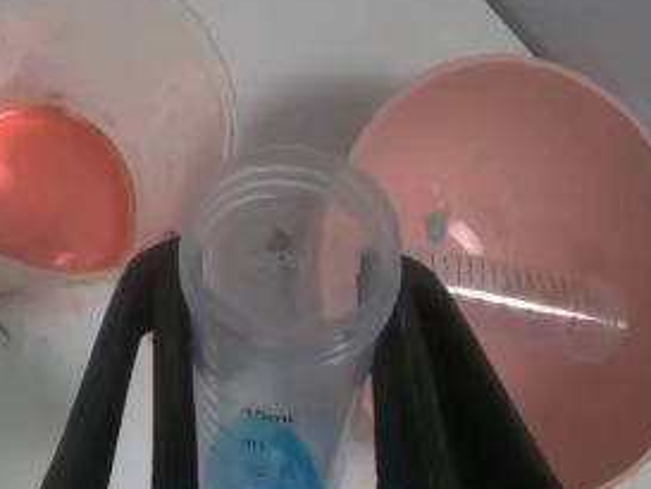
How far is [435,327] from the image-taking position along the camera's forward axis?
4.25 inches

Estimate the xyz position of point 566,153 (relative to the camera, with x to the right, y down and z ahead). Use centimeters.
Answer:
(8.8, -3.3, 30.6)

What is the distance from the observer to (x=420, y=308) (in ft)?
0.366

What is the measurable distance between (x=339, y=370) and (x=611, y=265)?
0.229m

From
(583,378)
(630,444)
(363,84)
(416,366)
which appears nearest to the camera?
(416,366)

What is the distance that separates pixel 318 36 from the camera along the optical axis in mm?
327

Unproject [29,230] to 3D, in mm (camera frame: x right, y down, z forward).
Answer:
(-103, -5, 261)

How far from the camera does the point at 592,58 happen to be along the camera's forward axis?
1.186ft

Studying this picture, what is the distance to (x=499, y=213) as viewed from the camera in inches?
12.77

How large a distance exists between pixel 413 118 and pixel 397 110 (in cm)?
2.0

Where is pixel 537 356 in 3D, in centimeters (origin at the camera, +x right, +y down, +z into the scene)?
(8.2, 4.5, 31.7)

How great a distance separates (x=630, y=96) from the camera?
365 millimetres

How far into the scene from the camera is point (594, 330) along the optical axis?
31.0 cm

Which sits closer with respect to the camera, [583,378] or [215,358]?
[215,358]

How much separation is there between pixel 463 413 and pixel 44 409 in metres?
0.200

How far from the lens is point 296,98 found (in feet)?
1.043

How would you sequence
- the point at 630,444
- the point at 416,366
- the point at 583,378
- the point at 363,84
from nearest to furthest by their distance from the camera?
the point at 416,366 < the point at 630,444 < the point at 583,378 < the point at 363,84

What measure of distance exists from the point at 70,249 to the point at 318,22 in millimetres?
141

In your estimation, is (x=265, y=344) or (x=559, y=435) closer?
(x=265, y=344)

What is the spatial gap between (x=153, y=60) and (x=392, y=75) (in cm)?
10.3

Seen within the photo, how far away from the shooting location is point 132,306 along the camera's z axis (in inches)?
4.35

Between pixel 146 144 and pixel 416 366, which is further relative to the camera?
pixel 146 144

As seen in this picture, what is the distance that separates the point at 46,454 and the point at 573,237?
0.215 metres
